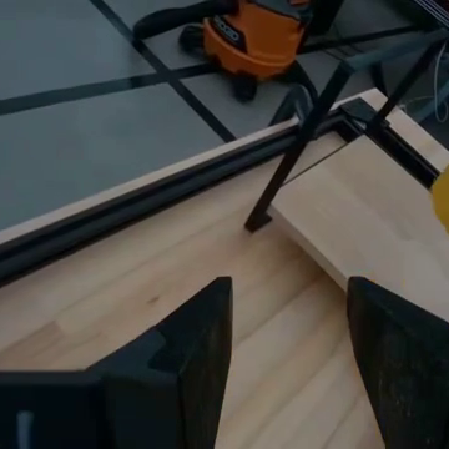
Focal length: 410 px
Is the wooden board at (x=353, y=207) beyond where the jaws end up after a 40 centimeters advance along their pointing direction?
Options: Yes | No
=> No
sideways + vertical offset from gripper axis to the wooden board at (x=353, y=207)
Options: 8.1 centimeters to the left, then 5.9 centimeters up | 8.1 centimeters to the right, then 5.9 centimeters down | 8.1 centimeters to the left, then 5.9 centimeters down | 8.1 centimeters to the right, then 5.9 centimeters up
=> 8.1 centimeters to the right, then 5.9 centimeters down
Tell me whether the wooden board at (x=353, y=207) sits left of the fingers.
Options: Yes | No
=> No
